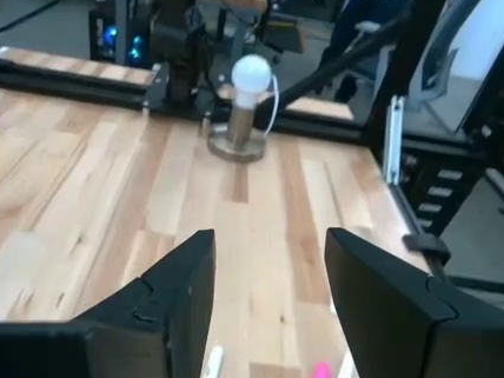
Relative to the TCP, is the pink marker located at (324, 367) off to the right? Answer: yes
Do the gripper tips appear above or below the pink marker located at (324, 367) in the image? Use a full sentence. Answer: In the image, the gripper tips are above the pink marker located at (324, 367).
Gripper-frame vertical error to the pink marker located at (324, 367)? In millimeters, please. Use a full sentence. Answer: The up/down offset of the pink marker located at (324, 367) from the tool axis, in gripper coordinates, is 216 mm down.
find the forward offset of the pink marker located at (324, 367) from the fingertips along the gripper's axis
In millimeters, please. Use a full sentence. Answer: Counting only the direction the gripper points, the pink marker located at (324, 367) is ahead of the jaw tips by 165 mm.
